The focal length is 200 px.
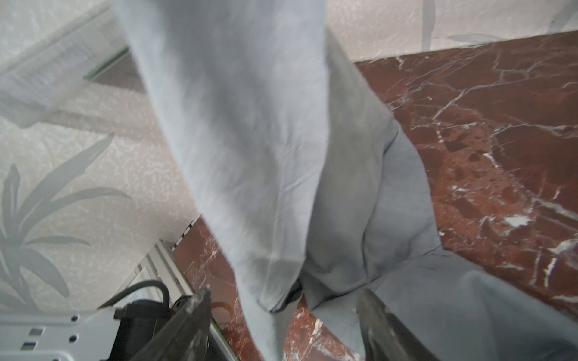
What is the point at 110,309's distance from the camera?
23.6 centimetres

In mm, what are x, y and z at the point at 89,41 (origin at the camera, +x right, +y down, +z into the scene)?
(-371, -255, 394)

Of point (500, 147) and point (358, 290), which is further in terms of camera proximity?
point (500, 147)

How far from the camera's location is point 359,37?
0.591 metres

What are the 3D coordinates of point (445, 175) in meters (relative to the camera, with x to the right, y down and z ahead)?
(0.253, -0.009, 0.312)

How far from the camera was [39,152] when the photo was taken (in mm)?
387

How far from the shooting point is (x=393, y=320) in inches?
2.81

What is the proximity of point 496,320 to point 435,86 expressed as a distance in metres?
0.394

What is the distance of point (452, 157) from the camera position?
324 mm

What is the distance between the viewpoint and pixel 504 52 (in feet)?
1.270

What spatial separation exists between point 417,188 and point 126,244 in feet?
2.168

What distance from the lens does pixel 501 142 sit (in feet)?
0.989

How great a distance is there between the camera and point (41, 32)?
0.355 m

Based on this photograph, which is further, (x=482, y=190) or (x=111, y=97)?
(x=111, y=97)

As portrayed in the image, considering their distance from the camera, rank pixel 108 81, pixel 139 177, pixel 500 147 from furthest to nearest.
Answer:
1. pixel 139 177
2. pixel 108 81
3. pixel 500 147

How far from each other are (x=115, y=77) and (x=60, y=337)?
438 mm

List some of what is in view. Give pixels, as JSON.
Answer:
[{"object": "grey shirt", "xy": [250, 155]}]

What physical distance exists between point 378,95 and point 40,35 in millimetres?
665
